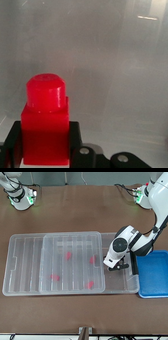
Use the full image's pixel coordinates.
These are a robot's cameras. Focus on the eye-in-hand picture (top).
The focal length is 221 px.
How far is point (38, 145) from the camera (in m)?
0.142
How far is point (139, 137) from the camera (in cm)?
20.0
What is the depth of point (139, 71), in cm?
18.3
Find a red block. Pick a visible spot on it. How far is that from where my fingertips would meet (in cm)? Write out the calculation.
Where the fingertips would meet: at (46, 142), depth: about 16.4 cm
Red block: at (45, 120), depth: about 14.1 cm
Forward = object depth - fingertip depth = 14.1 - 16.4 = -2.3 cm
Right of the fingertips: about 0.1 cm
Down from the fingertips: about -2.4 cm
Distance = sqrt(forward^2 + right^2 + down^2) = sqrt((-2.3)^2 + 0.1^2 + (-2.4)^2) = 3.3 cm
